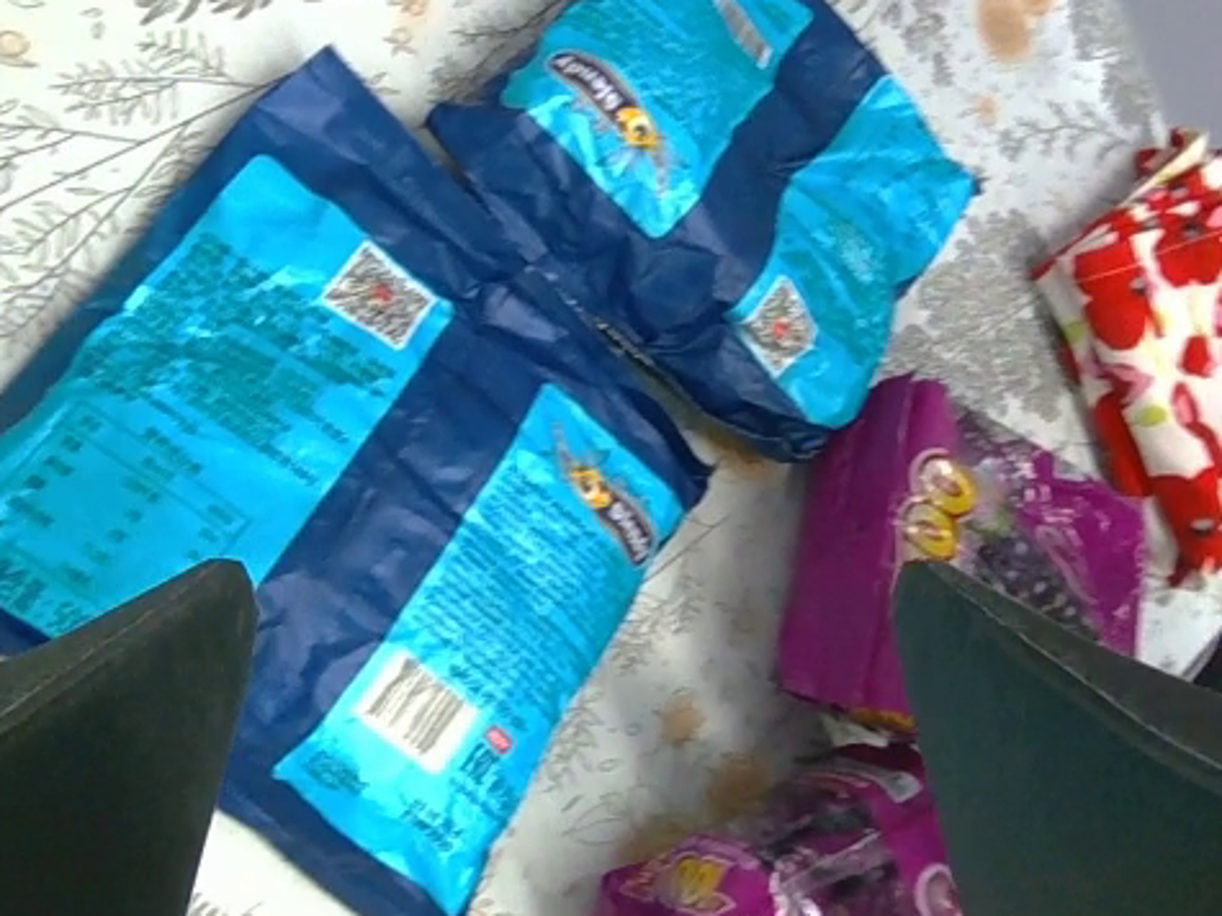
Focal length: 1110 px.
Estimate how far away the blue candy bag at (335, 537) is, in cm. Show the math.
True size ≈ 17.9 cm
Edges: (83, 311), (550, 730)
Apparent size = √((550 - 83)² + (730 - 311)²) = 627 px
Distance = focal length × true size / apparent size = 1110 × 17.9 / 627 = 31.7 cm
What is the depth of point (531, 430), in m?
0.35
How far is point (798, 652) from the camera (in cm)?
41.1
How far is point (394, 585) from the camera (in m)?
0.31
